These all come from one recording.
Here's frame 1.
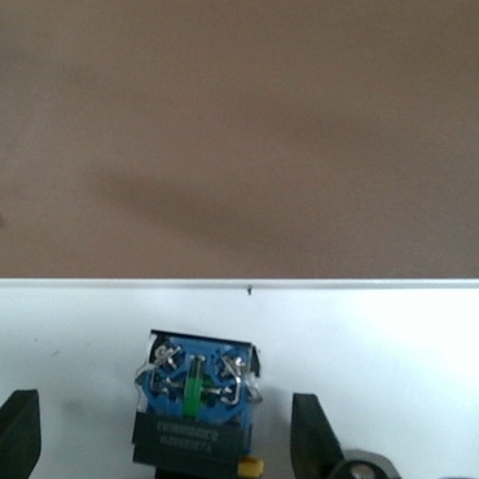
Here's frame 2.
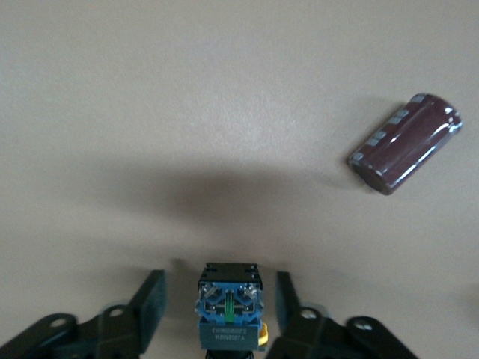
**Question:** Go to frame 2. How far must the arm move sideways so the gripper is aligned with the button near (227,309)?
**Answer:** It comes to 0.4 centimetres to the right.

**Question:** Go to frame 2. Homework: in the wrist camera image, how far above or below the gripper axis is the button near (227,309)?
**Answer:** About 0.8 centimetres down.

